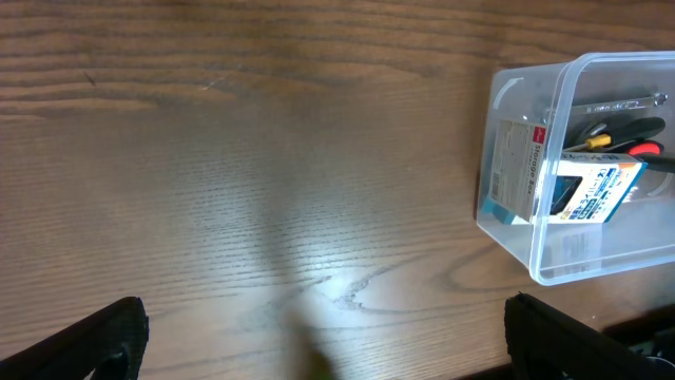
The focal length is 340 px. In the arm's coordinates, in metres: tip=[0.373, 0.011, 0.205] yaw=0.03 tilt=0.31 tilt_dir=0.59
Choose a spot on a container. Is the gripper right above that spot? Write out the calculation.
Container: at (567, 252)
Going straight down, the gripper lands at: (272, 159)
Error right in the picture ≈ 0.275 m
Error up in the picture ≈ -0.091 m
Picture right, in the arm's axes = (cos(yaw), sin(yaw)) = (cos(0.03), sin(0.03)) = (1.000, 0.030)
Picture up, in the arm's axes = (-sin(yaw), cos(yaw)) = (-0.030, 1.000)
Move = error right × picture right + error up × picture up = 0.275 × (1.000, 0.030) + (-0.091) × (-0.030, 1.000) = (0.278, -0.083) m
New position = tip + move = (0.373, 0.011) + (0.278, -0.083) = (0.651, -0.072) m
Distance to move = √(0.278² + (-0.083)²) = 0.290 m
Lined up (within 0.02 m)? 0.290 ≥ 0.02, so no
